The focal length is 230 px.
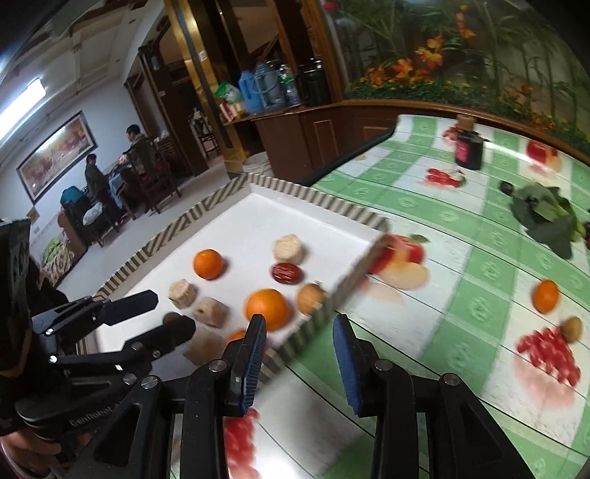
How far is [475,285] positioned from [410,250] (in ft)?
0.246

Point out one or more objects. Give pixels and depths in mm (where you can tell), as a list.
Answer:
- dark red date (287, 273): 203 mm
- large orange (267, 309)
- tan round fruit (311, 297): 168 mm
- small orange (546, 295)

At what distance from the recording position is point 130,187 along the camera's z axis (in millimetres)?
2341

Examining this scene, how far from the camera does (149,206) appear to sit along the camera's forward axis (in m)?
2.704

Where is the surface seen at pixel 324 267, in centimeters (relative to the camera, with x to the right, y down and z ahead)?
(2.8, 2.6, 21.4)

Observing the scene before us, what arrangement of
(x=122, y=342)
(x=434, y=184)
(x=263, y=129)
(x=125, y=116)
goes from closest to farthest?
(x=122, y=342) → (x=434, y=184) → (x=263, y=129) → (x=125, y=116)

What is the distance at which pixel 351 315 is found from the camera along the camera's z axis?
0.576 feet

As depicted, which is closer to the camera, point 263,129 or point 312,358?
point 312,358

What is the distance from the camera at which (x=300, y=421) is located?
119 millimetres

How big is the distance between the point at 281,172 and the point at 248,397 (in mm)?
1686

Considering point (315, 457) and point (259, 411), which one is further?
point (259, 411)

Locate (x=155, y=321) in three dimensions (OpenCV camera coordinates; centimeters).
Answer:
(-15.3, 8.5, 20.7)

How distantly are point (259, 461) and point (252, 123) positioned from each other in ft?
6.827

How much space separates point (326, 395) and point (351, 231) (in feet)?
0.520

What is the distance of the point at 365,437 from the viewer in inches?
3.93

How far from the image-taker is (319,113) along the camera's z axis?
1.214 meters

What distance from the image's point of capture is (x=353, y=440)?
0.100m

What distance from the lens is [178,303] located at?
20.5cm
